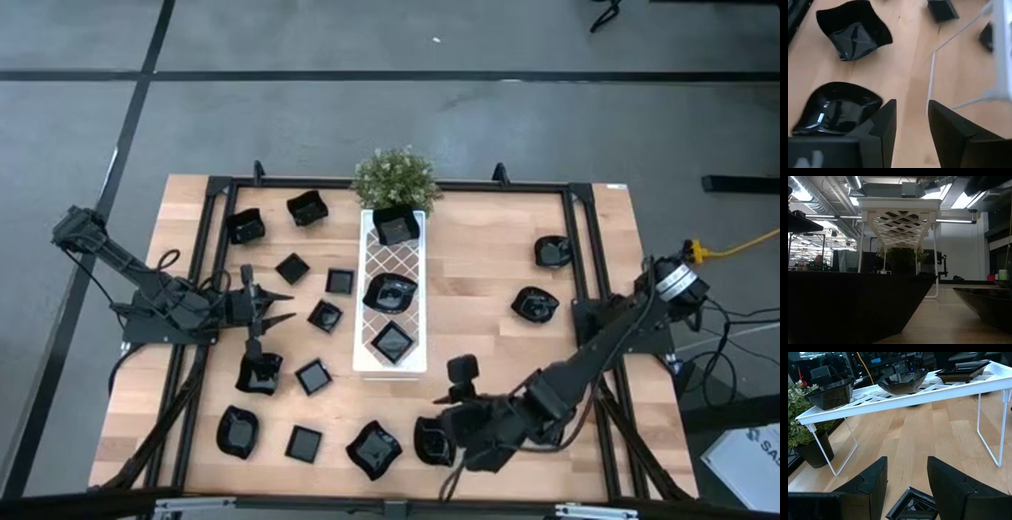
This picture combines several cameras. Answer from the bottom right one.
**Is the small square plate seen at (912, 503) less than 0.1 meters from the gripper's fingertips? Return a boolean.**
false

